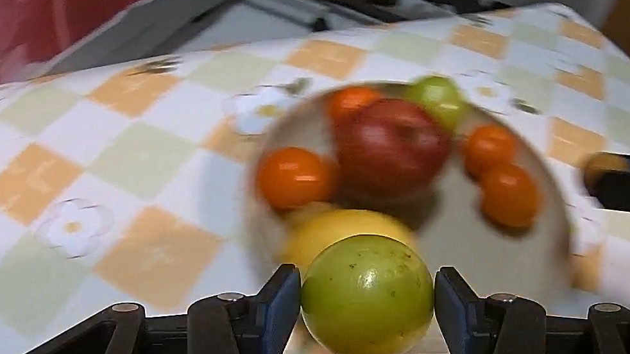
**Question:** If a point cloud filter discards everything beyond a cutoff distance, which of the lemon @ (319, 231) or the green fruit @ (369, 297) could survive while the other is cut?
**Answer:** the green fruit

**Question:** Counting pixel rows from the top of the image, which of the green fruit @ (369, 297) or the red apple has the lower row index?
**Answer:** the red apple

